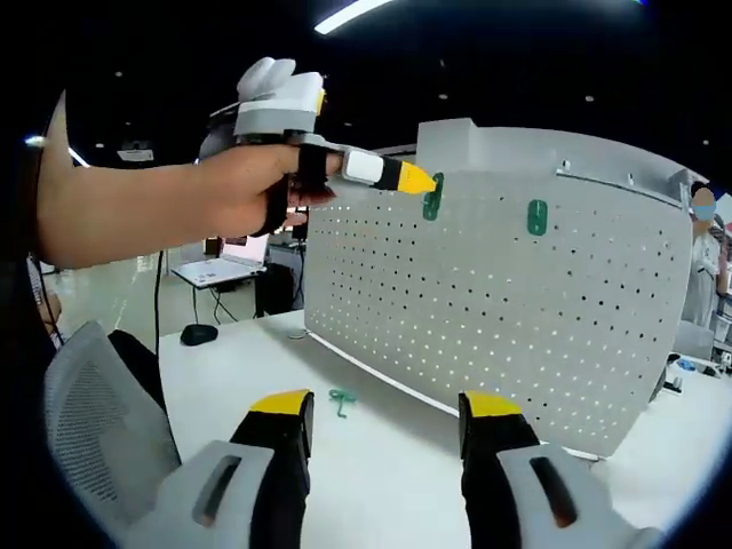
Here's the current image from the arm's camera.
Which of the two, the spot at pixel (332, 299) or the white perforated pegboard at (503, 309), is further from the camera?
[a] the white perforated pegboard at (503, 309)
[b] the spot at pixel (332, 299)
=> [b]
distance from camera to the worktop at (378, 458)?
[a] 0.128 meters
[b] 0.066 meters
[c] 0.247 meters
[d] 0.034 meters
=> [c]
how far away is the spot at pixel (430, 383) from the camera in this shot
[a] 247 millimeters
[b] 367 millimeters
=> [b]
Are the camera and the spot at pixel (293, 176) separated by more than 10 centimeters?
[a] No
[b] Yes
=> [b]
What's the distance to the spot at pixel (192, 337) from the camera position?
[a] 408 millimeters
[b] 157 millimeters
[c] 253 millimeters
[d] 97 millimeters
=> [a]
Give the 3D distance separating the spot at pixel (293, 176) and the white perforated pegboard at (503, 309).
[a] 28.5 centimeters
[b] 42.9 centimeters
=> [a]
